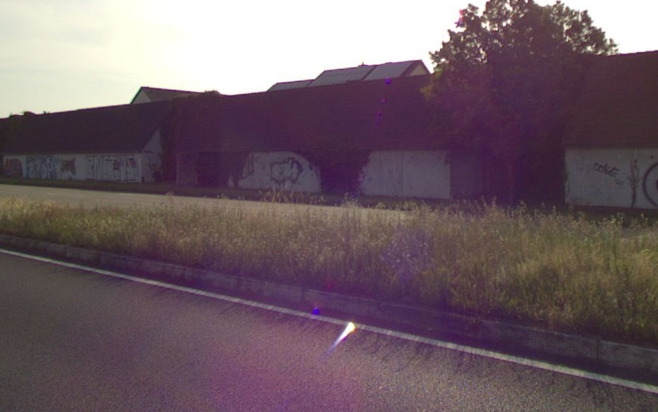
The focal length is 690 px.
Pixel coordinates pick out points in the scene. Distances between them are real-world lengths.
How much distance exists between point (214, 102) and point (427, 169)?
22.5 m

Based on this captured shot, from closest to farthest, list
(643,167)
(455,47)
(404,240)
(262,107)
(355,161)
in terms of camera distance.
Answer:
(404,240) < (643,167) < (455,47) < (355,161) < (262,107)

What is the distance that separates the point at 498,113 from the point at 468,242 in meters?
23.6

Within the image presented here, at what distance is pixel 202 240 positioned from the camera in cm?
901

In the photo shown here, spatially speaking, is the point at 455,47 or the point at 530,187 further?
the point at 530,187

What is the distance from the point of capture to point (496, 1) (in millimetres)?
30971

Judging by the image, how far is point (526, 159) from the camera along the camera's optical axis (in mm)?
33118

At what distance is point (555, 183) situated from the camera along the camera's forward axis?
3215cm

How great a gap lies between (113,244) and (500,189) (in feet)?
88.8

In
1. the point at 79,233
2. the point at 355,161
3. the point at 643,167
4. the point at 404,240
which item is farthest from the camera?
the point at 355,161

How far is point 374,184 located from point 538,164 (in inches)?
380

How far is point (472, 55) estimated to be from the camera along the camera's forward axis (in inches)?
1179

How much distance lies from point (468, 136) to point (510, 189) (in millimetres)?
5452

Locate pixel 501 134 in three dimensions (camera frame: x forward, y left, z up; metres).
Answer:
(28.79, -7.28, 2.92)

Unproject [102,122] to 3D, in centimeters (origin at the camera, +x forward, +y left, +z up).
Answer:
(6245, 2011, 728)

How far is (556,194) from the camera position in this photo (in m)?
32.2

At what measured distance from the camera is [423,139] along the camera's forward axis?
1355 inches

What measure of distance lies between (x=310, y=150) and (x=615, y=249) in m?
32.2

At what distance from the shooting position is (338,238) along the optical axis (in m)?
8.24

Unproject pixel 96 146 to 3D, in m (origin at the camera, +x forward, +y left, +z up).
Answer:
(59.43, 19.56, 4.90)

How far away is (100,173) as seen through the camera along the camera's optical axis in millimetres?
58350

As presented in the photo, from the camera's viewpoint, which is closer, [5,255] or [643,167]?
[5,255]

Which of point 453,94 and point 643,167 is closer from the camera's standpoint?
point 643,167
